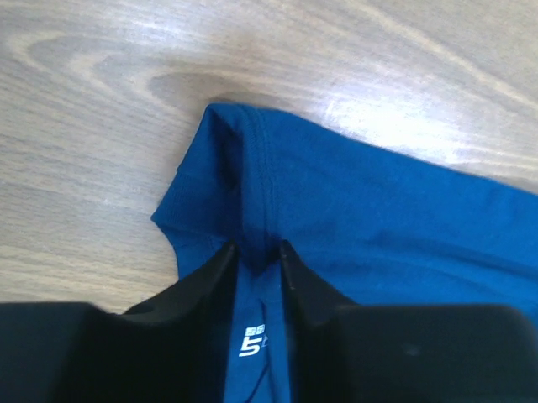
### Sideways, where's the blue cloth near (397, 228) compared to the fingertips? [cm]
Taken left-right from the claw, the blue cloth is located 7.5 centimeters to the right.

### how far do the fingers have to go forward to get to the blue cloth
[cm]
In the pointing direction, the distance still to close between the jaws and the blue cloth is 2.4 centimeters.

